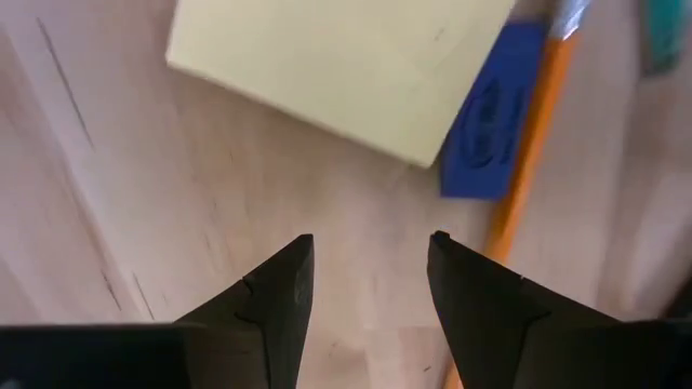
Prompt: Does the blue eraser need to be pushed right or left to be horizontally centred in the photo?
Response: left

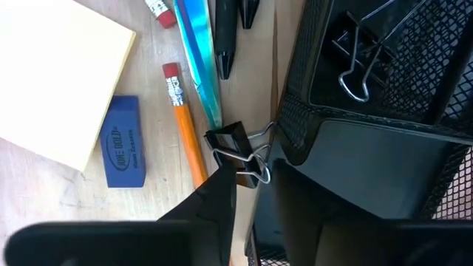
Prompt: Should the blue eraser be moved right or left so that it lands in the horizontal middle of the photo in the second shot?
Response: right

